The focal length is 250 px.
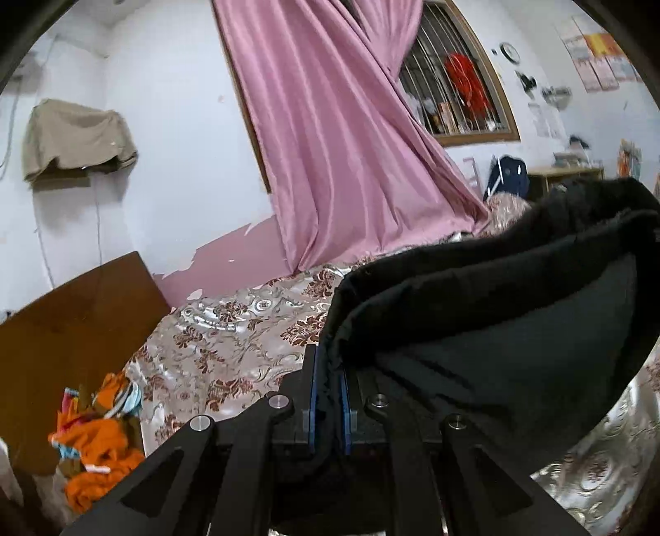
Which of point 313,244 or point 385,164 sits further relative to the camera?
point 313,244

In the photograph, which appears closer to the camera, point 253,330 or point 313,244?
point 253,330

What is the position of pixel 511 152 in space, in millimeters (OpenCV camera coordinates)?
(1252, -918, 1197)

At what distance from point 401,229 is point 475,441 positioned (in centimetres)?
127.9

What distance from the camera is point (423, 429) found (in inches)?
2.49

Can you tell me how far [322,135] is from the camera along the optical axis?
3.433 ft

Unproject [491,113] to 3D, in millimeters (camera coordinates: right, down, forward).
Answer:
(1128, -1189, 1150)

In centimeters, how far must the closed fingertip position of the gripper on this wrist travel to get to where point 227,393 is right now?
48.0

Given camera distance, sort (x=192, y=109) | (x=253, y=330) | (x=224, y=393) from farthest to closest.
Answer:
(x=192, y=109), (x=253, y=330), (x=224, y=393)

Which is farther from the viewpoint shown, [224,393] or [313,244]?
[313,244]

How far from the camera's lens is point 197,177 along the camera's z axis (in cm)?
116.5

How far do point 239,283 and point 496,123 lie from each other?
6.532 feet

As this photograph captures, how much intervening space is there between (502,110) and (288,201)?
1625mm

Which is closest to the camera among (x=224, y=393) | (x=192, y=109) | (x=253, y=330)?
(x=224, y=393)

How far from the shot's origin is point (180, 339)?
1.01 m

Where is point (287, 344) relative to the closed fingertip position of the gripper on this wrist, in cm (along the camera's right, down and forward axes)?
(-9.6, 10.6, 49.4)

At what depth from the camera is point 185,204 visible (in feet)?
3.96

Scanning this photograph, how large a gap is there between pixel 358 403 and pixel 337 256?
4.098 ft

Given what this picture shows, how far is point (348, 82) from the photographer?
0.93 m

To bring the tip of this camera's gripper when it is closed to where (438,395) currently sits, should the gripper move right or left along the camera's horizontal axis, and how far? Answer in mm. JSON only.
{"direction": "right", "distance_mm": 52}

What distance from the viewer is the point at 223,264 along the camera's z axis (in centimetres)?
133.9

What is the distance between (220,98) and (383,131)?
0.90 meters

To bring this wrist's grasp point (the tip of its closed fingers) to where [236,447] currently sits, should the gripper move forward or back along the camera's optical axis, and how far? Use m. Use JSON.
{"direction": "back", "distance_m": 0.074}

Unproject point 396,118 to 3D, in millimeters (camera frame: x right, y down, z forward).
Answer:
(347, -842, 1026)

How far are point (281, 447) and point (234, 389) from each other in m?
0.51

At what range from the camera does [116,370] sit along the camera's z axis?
0.74 meters

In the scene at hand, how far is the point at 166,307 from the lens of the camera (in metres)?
1.30
